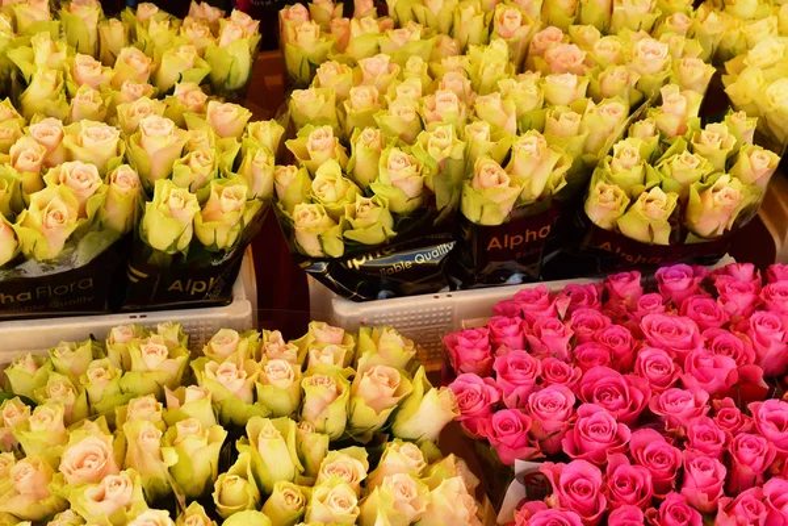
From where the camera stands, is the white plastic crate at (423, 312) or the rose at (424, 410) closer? the rose
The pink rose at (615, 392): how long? about 2.0 inches
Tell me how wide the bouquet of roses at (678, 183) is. about 6.6 inches
